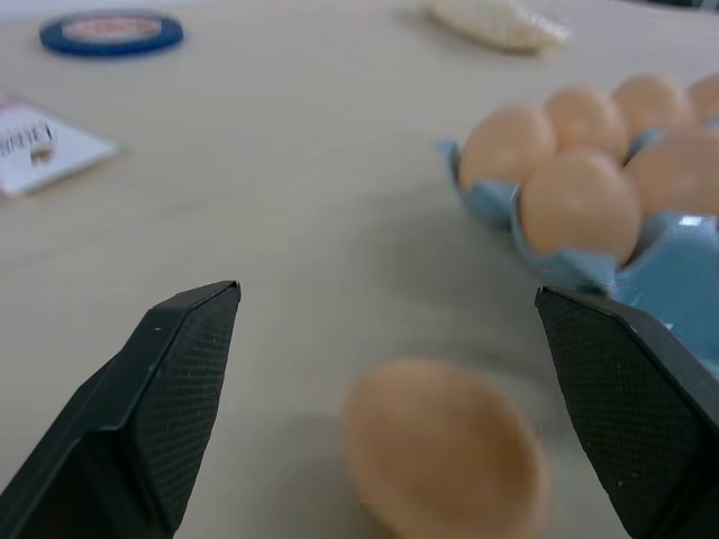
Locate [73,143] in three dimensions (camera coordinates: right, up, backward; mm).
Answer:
(-150, 68, -231)

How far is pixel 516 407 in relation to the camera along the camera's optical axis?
0.424 feet

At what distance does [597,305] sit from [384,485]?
56mm

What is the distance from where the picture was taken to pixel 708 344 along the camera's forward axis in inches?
5.38

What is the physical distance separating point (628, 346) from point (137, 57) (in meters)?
0.440

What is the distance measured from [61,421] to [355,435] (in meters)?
0.061

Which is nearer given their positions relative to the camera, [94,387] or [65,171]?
[94,387]

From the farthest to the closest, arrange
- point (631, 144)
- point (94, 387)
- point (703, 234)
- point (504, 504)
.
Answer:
point (631, 144)
point (703, 234)
point (504, 504)
point (94, 387)

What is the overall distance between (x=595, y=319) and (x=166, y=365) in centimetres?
7.2

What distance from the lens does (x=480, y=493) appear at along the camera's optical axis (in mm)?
89

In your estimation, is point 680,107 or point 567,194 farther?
point 680,107

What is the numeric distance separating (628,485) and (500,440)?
2.9cm

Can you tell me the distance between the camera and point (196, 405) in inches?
2.94

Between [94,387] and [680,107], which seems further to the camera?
[680,107]

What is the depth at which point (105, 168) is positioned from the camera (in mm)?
233

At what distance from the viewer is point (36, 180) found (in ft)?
0.692

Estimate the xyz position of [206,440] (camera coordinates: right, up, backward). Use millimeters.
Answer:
(-28, -31, -80)

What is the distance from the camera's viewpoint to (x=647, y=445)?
64 mm

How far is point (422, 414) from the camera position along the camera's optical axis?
9.6 cm

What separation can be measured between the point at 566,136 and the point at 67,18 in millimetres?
517

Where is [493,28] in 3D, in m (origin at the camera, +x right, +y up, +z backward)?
(0.132, 0.237, -0.427)

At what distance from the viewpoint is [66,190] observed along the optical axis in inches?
8.50

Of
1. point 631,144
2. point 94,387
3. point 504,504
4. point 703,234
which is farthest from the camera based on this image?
point 631,144
